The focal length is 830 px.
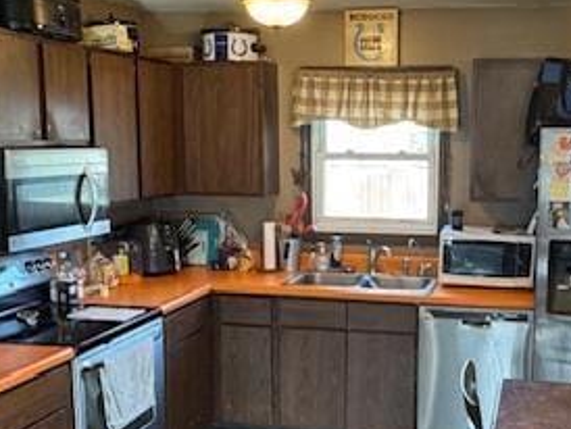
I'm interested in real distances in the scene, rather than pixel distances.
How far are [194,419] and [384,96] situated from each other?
2075mm

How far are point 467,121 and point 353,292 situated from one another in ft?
3.99

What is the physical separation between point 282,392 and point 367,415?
0.48 m

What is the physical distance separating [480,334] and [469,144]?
1.18m

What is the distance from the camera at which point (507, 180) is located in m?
4.56

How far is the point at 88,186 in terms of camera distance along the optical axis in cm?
382

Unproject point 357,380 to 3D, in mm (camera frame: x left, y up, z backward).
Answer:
(-382, -879, -4321)

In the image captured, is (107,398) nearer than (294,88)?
Yes

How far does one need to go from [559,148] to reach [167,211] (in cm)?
248

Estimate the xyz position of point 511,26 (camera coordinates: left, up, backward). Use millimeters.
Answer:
(-1249, 1034, -4563)

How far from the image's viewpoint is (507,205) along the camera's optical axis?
4646 mm

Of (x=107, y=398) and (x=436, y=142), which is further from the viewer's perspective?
(x=436, y=142)

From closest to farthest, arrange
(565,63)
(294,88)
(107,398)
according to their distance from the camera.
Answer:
(107,398), (565,63), (294,88)

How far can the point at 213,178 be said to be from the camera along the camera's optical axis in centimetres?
489

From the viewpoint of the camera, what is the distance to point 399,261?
4806 mm

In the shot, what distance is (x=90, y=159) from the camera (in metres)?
3.85

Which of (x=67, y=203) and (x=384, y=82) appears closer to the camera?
(x=67, y=203)

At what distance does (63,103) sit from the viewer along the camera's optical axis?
3.78 meters

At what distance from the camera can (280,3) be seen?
3605mm

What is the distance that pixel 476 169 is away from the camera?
4613 mm

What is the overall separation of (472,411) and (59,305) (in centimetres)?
228

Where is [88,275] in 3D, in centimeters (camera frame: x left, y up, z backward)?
(101, -33, -445)

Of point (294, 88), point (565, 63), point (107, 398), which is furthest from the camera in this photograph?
point (294, 88)
